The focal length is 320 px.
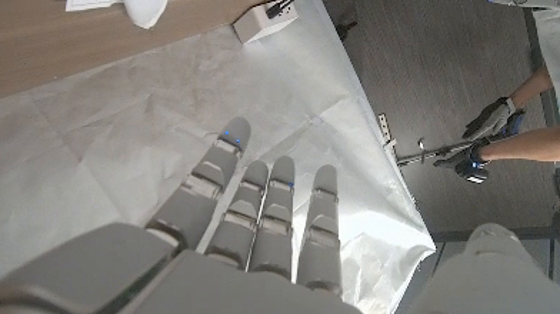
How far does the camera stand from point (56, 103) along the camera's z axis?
1.524 ft

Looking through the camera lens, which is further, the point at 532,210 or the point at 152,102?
the point at 532,210

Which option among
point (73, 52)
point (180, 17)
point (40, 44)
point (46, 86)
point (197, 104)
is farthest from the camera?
point (197, 104)

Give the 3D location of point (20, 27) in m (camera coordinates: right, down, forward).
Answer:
(-0.232, -0.105, 0.313)

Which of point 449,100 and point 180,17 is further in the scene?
point 449,100

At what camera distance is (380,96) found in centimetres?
200.8

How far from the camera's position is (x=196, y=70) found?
0.627 meters

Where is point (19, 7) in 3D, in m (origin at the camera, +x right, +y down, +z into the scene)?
(-0.211, -0.110, 0.285)

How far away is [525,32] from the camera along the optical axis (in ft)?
4.935

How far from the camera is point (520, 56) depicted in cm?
154.6

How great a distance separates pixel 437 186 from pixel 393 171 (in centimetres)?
122.2

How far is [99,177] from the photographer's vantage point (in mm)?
458

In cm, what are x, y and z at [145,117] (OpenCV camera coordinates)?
(-21.3, -5.4, 52.6)

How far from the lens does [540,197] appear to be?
1682mm

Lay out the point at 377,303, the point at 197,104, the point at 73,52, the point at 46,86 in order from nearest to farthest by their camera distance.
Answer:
the point at 73,52, the point at 46,86, the point at 197,104, the point at 377,303

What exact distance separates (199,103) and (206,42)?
0.145m

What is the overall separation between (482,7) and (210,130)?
5.171 ft

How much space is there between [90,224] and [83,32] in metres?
0.222

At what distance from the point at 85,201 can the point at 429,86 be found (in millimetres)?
1828

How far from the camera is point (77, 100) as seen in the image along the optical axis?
1.578 feet

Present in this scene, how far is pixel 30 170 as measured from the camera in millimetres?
419

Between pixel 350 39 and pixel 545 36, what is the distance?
1.166m

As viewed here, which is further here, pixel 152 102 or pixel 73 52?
pixel 152 102
